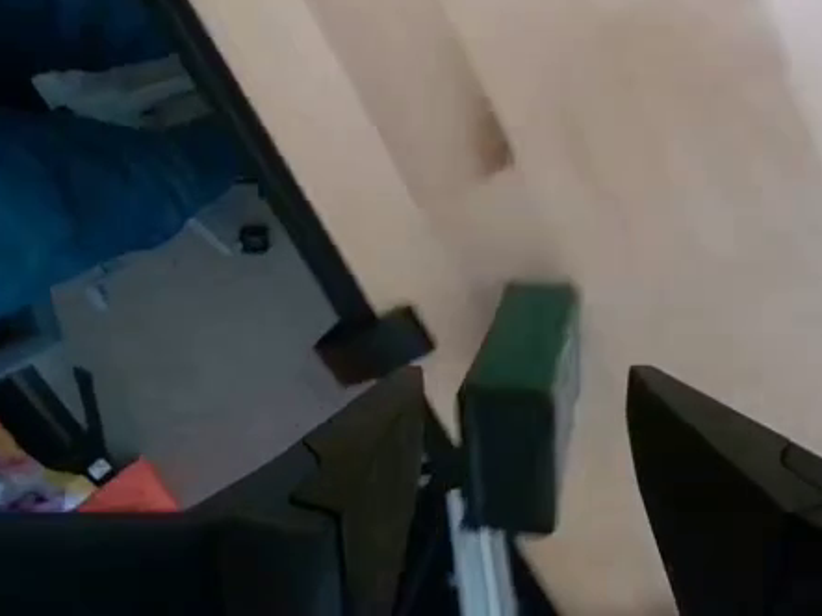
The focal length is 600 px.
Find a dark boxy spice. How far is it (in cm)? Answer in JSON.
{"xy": [520, 399], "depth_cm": 18.1}
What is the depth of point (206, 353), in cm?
147.2
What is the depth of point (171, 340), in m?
1.485
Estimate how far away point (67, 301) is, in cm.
153.5
